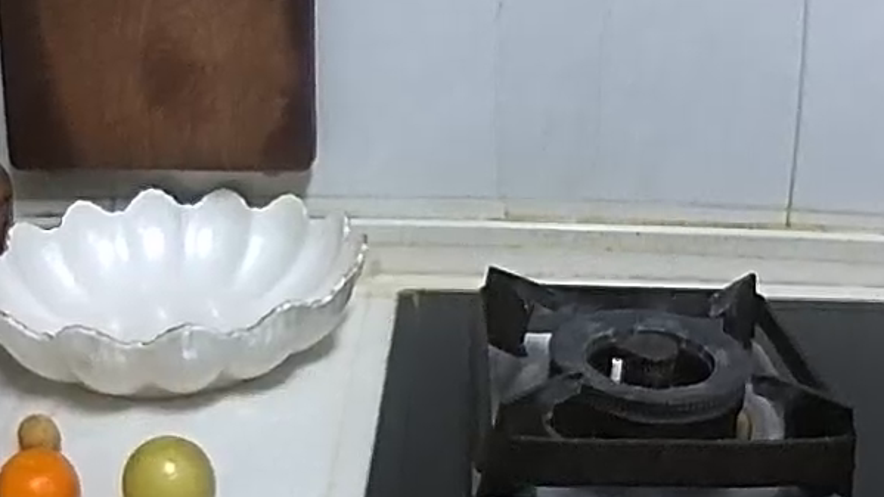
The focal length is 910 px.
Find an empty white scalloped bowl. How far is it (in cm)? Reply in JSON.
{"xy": [170, 289], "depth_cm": 72.5}
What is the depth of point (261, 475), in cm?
49.7
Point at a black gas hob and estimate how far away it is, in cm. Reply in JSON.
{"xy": [813, 465], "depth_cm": 40.7}
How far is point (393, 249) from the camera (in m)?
0.760
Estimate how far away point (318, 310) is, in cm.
56.2
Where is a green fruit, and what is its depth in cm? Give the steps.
Location: (170, 484)
Endpoints: (120, 485), (216, 485)
Apparent size = 216 − 120 = 96 px
Real size ≈ 4.8 cm
Distance = focal length × real size / apparent size = 910 × 4.8 / 96 = 45.5 cm
